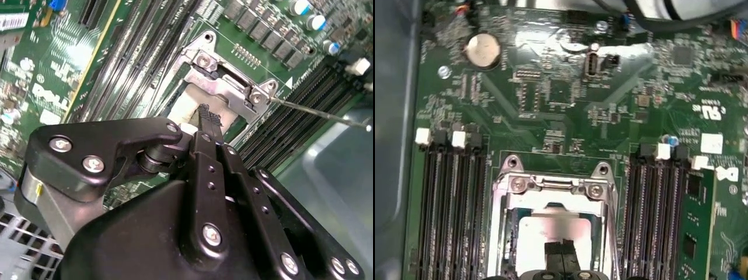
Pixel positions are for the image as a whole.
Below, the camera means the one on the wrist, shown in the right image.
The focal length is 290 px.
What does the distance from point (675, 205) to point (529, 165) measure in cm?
9.1

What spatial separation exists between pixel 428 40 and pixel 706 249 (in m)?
0.197

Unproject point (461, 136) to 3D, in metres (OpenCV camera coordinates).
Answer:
(-0.056, -0.002, 0.158)

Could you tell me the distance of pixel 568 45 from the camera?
7.08 inches

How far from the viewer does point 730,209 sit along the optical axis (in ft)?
0.616

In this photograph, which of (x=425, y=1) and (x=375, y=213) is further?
(x=425, y=1)

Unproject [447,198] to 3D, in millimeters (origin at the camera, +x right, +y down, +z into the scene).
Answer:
(-69, 35, 173)

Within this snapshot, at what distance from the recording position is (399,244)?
0.558 ft

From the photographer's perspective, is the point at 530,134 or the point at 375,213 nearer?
the point at 375,213

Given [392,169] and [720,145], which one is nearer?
[392,169]

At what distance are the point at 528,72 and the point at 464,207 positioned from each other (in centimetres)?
9.1

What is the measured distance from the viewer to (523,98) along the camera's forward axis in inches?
7.02

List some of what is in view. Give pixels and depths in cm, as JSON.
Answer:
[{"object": "green board", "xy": [552, 95], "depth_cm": 18.0}, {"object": "cpu", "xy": [546, 226], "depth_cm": 17.2}]

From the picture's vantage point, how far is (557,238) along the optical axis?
0.561 ft

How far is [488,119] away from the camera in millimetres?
177

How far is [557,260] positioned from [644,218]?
71mm

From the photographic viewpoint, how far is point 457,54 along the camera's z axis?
17.5 cm

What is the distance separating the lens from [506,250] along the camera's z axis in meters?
0.177
